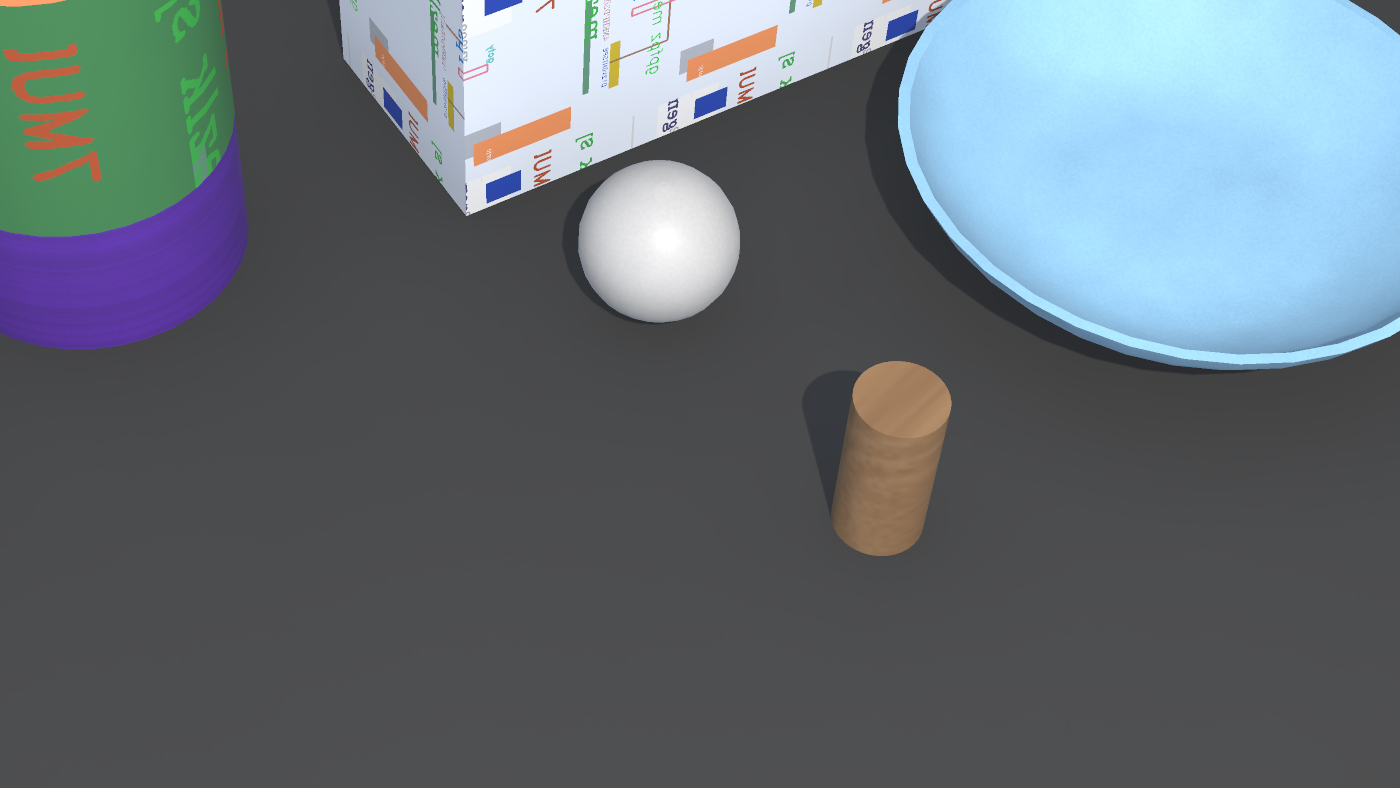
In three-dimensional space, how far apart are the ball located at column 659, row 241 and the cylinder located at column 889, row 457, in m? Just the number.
0.082
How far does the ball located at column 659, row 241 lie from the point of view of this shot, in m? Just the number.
0.551
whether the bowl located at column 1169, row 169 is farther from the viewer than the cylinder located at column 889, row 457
yes
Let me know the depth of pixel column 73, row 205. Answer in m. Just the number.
0.526
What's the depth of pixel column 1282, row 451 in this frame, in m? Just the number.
0.568
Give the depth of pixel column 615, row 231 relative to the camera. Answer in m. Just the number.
0.554
